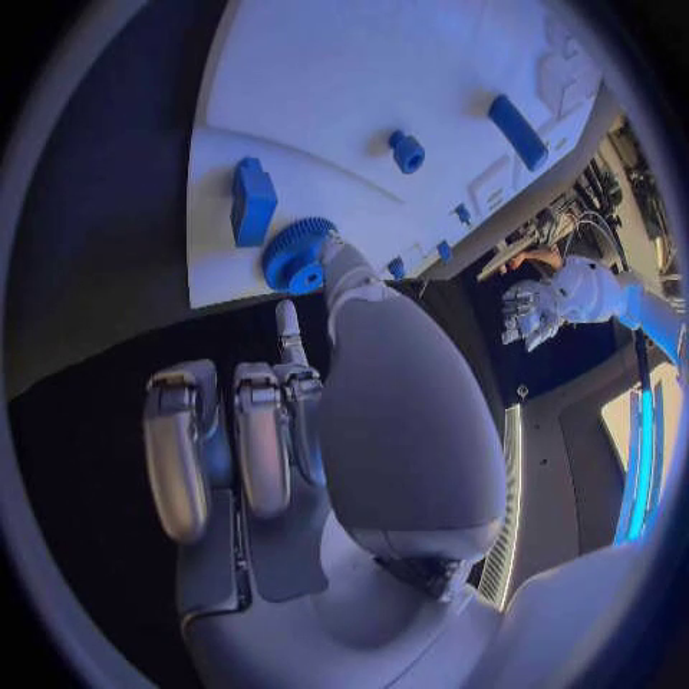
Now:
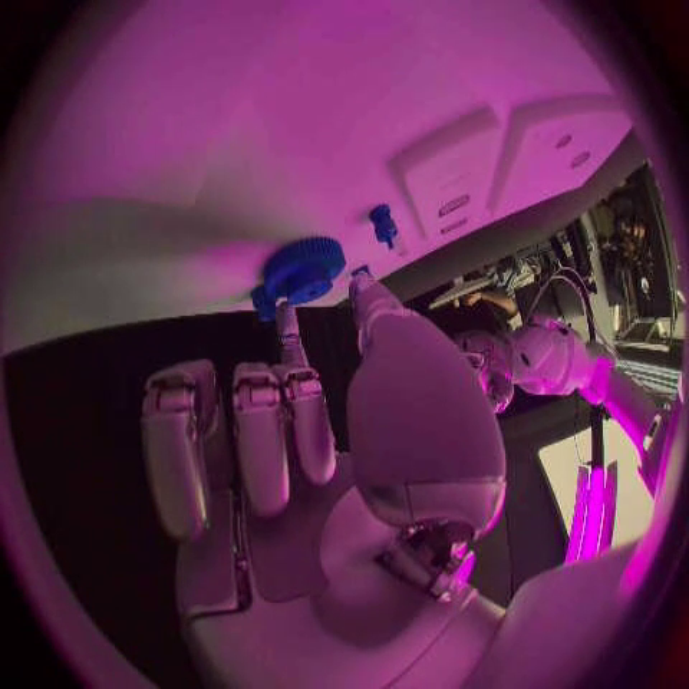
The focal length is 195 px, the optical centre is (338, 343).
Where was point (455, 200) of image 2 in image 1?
[495, 192]
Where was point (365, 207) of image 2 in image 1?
[455, 207]
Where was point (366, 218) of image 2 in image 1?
[454, 212]
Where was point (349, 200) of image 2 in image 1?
[450, 205]
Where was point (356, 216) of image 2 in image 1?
[450, 212]
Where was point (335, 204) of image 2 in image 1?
[444, 208]
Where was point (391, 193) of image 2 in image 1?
[466, 198]
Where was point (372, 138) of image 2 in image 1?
[464, 181]
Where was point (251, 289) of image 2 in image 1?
[391, 261]
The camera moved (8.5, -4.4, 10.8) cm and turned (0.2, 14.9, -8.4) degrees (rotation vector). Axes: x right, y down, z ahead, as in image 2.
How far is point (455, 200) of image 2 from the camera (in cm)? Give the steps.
Match in image 1: (495, 192)
Lens distortion: too large to triangulate
Estimated depth ≈ 10.1 cm
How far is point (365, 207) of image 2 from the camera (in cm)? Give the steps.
Match in image 1: (455, 207)
Lens distortion: too large to triangulate
Estimated depth ≈ 10.1 cm
